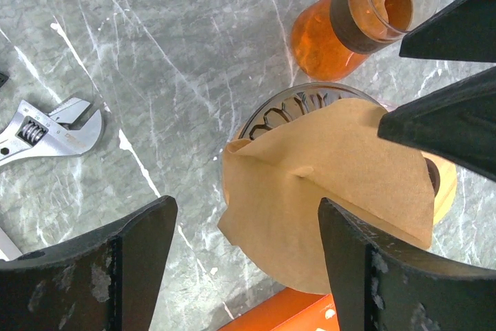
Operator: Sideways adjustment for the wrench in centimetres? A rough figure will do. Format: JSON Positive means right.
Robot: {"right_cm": -19}
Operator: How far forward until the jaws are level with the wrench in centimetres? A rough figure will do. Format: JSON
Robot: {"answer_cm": 10}
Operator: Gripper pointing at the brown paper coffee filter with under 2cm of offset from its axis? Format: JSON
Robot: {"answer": false}
